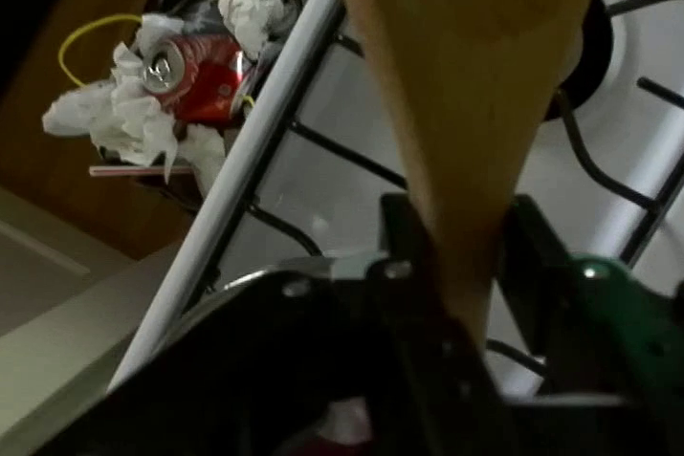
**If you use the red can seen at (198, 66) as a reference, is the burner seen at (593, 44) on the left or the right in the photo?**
Right

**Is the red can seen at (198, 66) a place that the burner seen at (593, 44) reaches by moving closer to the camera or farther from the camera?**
Farther

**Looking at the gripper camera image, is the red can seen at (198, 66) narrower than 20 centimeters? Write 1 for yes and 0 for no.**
1

